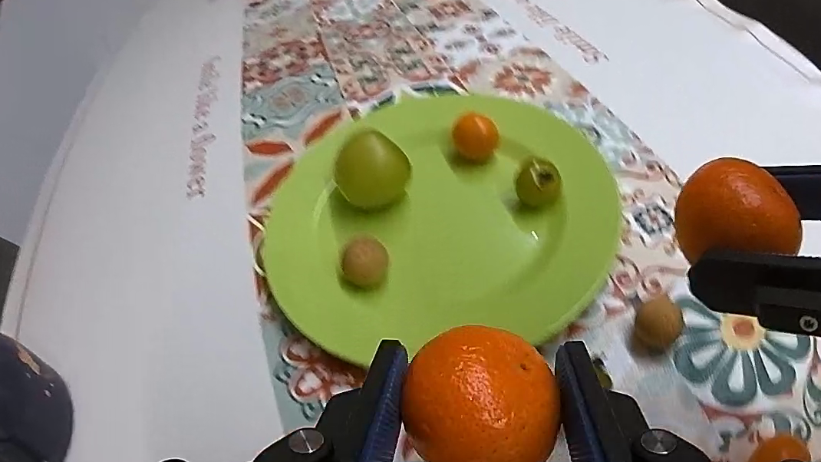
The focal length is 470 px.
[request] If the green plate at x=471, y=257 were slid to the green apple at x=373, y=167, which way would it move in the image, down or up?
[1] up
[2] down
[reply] 1
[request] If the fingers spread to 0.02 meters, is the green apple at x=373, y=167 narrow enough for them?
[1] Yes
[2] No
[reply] 2
